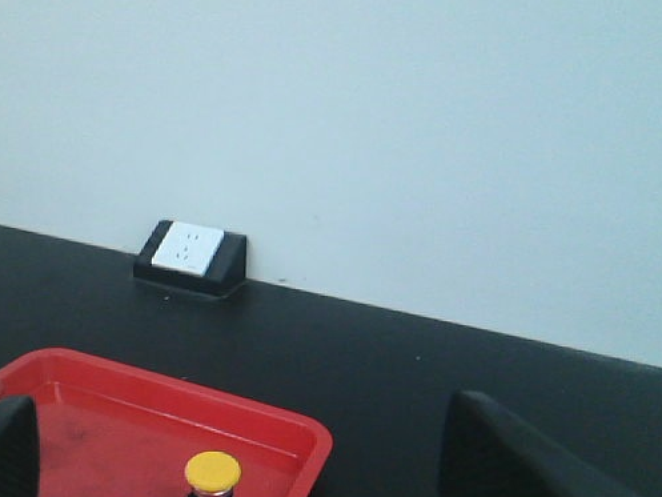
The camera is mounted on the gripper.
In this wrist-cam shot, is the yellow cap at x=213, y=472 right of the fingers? No.
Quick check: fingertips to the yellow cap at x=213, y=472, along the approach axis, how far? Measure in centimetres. 27.3 cm.
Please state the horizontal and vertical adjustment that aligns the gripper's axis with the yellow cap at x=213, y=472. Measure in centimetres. Left: 1.5 cm; down: 21.7 cm.
